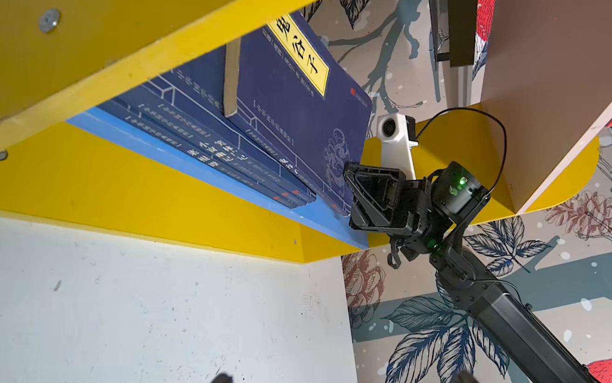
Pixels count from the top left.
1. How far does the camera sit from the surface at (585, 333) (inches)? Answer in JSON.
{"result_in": 23.8}
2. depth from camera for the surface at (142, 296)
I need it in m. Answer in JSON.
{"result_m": 0.311}
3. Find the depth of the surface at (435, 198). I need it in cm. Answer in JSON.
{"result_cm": 40.5}
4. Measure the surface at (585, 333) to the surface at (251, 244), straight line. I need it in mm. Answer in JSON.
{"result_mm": 726}
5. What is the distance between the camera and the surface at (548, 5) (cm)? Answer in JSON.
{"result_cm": 24.2}
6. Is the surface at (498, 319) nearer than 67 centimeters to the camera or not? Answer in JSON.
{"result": true}
